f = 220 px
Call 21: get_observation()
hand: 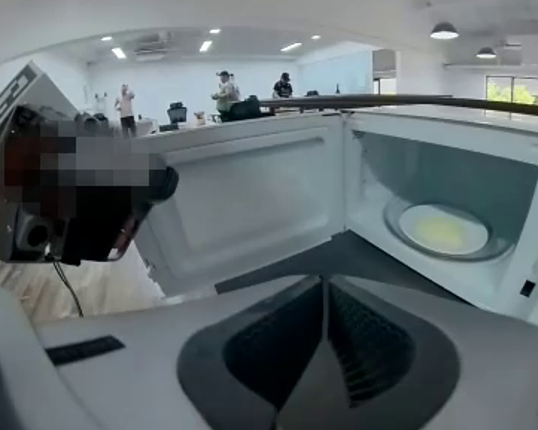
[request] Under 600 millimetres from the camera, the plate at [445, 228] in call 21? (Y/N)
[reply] Y
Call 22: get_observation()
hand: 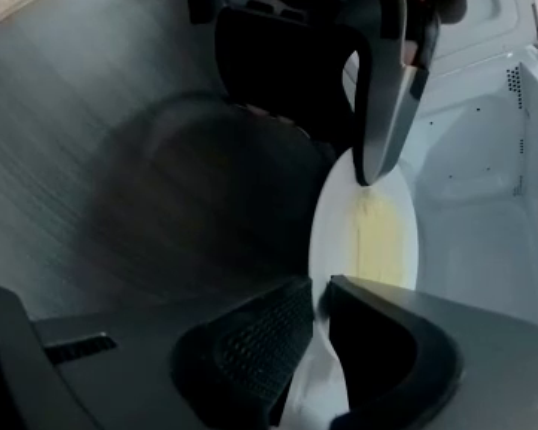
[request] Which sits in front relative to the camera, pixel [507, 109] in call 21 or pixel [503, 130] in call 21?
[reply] Pixel [503, 130] in call 21
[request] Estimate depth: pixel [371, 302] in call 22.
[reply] 81 millimetres
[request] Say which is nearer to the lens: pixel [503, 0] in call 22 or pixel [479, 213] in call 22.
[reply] Pixel [503, 0] in call 22
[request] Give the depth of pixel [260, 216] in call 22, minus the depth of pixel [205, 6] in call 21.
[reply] -2313 millimetres
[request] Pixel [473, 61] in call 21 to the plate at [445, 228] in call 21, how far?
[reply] 6923 millimetres
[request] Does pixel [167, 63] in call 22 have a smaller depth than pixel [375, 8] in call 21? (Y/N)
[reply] Y
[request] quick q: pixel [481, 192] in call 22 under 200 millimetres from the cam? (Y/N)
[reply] N
